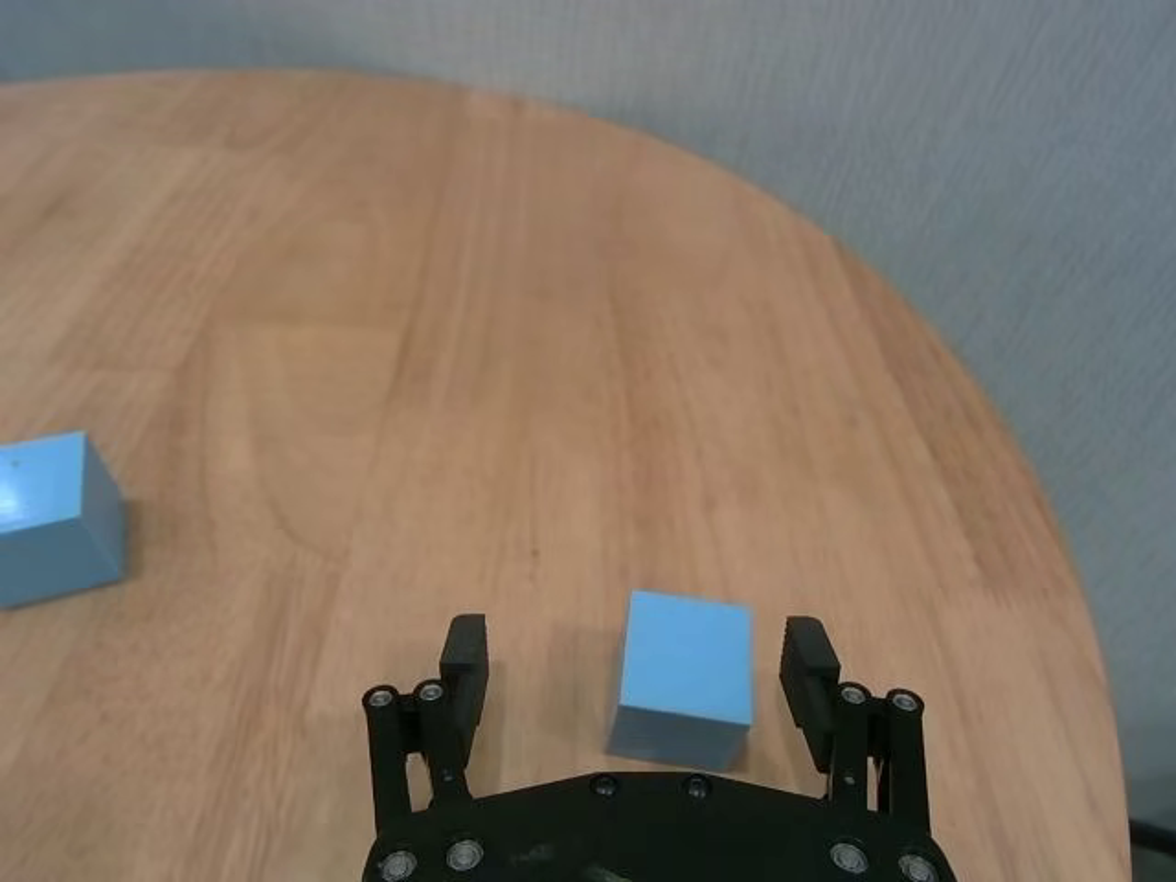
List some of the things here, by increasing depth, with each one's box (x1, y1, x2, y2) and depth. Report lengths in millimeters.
- blue cube: [606, 592, 753, 770], 162 mm
- blue cube: [0, 432, 125, 608], 179 mm

